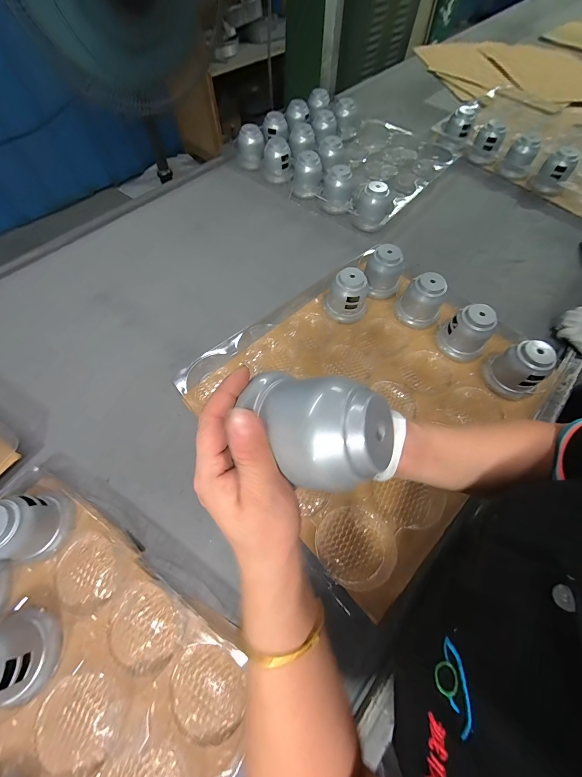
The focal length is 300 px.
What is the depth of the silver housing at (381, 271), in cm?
62.9
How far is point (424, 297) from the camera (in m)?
0.551
